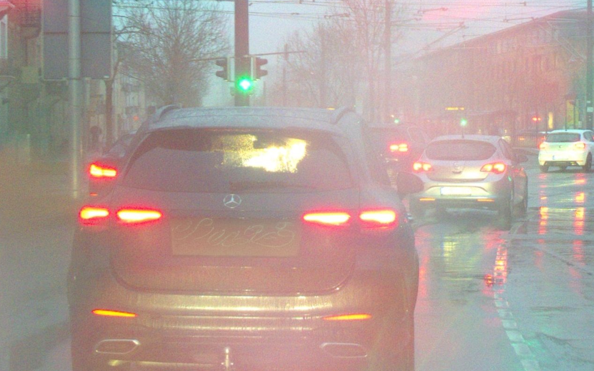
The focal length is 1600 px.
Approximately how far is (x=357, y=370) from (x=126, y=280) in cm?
119

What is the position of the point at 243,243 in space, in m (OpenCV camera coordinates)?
(-0.26, 0.27, 7.71)

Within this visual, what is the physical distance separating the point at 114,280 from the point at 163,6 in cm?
133

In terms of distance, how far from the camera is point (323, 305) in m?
7.67

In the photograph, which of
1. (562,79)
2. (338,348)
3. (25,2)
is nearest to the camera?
(338,348)

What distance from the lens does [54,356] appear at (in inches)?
304

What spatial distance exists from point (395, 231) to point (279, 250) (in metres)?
0.59

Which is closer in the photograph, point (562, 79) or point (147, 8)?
point (147, 8)

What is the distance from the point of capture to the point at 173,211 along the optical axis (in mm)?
7763

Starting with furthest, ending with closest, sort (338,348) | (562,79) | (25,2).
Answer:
(25,2) > (562,79) > (338,348)

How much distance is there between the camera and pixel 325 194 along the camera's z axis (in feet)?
25.3

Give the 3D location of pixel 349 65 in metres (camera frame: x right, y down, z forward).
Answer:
(0.25, -0.57, 7.70)

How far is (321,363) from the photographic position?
7630 millimetres

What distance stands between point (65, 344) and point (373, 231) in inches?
62.1

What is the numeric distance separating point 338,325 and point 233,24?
152 cm

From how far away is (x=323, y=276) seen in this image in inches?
304

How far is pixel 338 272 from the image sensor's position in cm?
769

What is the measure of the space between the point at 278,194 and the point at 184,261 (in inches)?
22.2

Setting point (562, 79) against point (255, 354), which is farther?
point (562, 79)

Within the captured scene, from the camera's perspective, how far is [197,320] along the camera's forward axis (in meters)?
7.68

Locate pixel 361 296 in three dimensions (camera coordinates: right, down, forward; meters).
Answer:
(0.31, 0.52, 7.66)

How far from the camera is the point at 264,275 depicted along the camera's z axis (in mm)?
7700

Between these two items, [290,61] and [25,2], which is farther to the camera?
[25,2]
